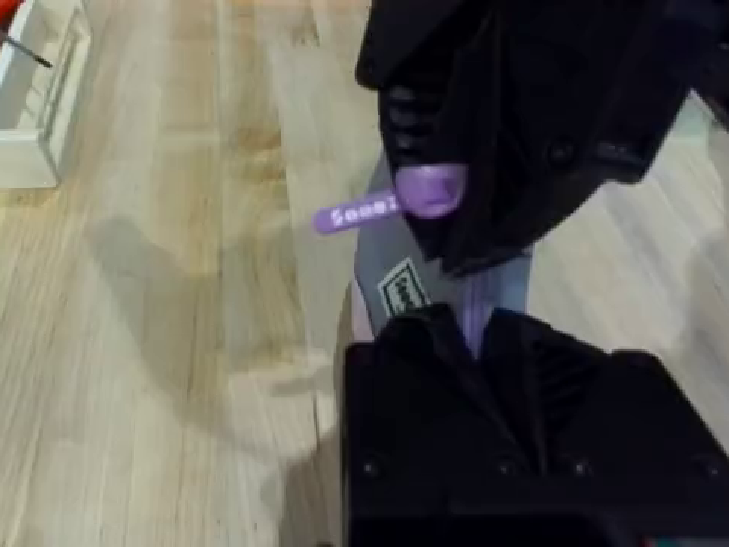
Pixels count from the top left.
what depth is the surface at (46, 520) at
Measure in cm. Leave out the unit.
24.2
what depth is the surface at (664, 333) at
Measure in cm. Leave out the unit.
34.9
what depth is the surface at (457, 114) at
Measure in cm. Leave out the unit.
16.1
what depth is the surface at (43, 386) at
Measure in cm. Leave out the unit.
27.9
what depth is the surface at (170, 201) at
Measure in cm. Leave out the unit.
36.7
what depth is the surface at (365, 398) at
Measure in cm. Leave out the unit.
14.2
